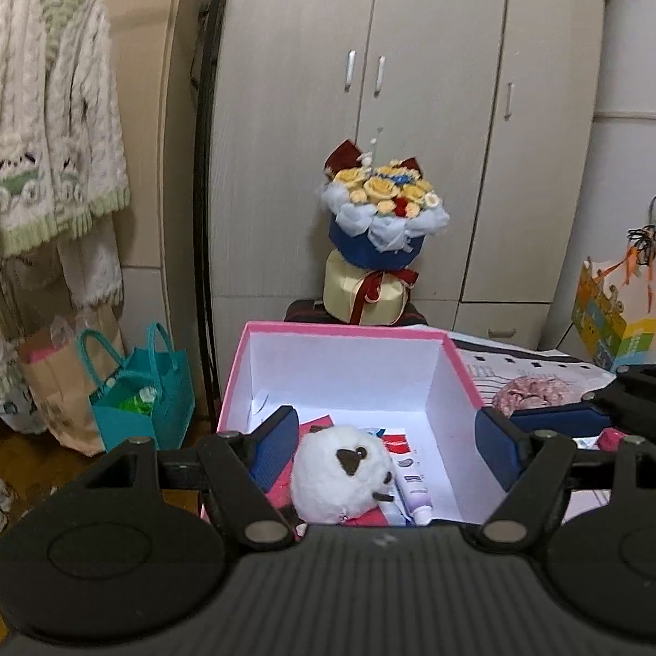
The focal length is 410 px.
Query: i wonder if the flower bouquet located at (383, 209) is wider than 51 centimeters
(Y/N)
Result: N
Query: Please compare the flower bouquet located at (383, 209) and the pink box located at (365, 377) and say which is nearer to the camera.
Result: the pink box
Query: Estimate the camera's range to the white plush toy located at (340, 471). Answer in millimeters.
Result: 264 millimeters
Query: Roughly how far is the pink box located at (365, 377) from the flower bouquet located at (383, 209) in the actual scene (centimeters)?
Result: 41.6 centimeters
